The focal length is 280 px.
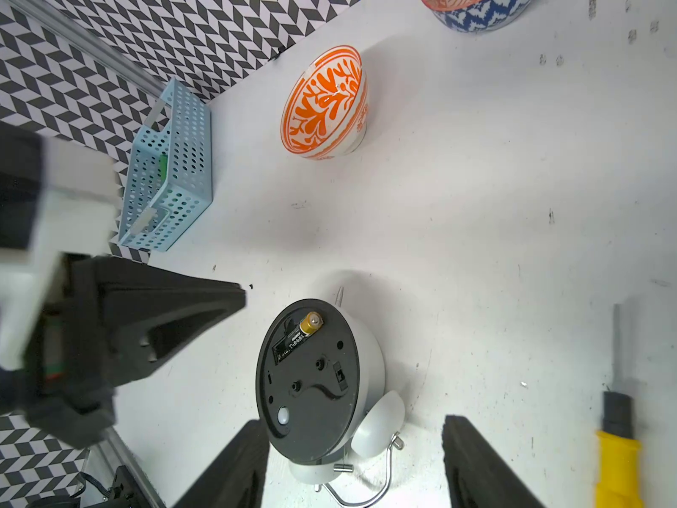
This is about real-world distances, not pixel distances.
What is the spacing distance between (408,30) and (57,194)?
354mm

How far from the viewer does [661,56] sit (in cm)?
18.0

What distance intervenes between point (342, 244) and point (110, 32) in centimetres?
62.5

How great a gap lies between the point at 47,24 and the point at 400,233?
0.733 meters

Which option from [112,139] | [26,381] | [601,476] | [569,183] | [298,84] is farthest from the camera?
[112,139]

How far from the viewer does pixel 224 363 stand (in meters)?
0.365

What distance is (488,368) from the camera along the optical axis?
0.190 metres

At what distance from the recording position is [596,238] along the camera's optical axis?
0.175 m

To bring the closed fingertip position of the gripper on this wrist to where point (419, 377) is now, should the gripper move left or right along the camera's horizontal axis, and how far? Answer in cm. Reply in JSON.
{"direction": "right", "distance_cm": 5.8}

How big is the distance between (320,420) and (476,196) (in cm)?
19.7

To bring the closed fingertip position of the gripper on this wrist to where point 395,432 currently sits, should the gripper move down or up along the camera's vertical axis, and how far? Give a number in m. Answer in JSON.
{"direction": "down", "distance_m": 0.065}

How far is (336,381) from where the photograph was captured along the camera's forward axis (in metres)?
0.198

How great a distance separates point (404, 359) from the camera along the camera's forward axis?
0.225 metres

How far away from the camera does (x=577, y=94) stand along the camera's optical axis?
20.3 centimetres

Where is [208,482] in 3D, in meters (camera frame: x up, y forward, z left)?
(-0.048, 0.061, 0.029)

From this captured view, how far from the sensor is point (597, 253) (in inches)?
6.78

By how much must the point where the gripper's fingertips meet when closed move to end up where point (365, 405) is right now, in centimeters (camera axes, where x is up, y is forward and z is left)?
(-4.6, 10.4, -1.5)

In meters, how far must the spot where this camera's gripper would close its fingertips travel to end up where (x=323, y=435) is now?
0.117

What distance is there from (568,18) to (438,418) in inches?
11.55

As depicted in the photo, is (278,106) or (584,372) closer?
(584,372)

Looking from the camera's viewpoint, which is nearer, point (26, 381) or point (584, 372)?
point (26, 381)

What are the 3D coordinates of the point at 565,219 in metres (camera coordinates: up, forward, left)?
(0.021, 0.187, -0.148)

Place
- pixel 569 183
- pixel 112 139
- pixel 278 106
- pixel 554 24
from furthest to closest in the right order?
1. pixel 112 139
2. pixel 278 106
3. pixel 554 24
4. pixel 569 183

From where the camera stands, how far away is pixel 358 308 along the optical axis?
263 millimetres

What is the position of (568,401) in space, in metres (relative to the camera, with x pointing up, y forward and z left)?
(-0.080, 0.162, -0.133)

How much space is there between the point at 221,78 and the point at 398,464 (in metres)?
0.662

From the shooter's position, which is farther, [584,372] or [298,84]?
[298,84]
